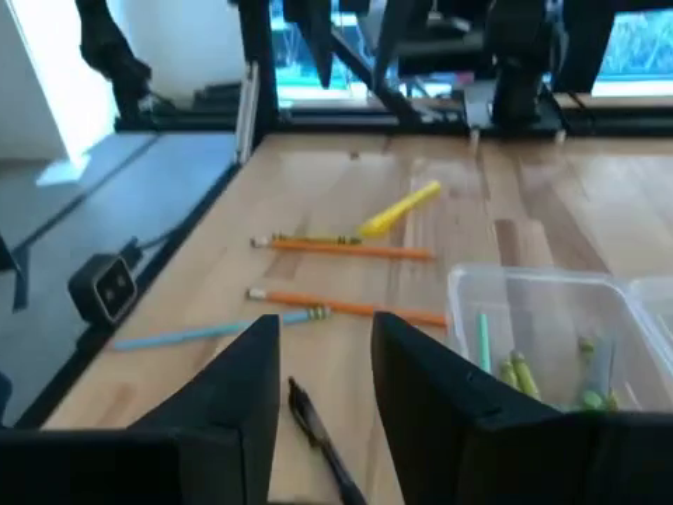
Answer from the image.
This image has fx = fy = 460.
The camera depth at the yellow marker near [398, 211] is 19.3 inches.
The lateral shift required before the jaws line up with the yellow marker near [398, 211] is 4.5 inches to the right.
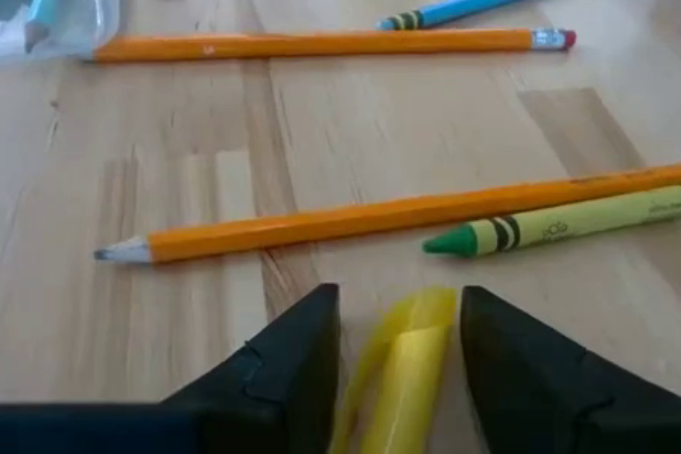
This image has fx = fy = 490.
The camera depth at the yellow crayon near [395, 381] is 3.7 inches.
The lateral shift required before the jaws line up with the green crayon near [579, 220] is 1.8 inches to the right.
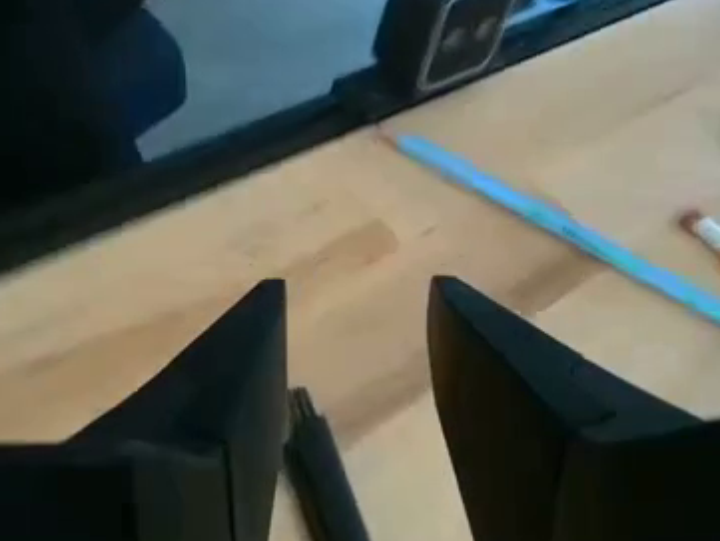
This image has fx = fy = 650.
The camera depth at the black pen is 6.5 inches.
The lateral shift required before the jaws line up with the black pen is 0.1 inches to the left.
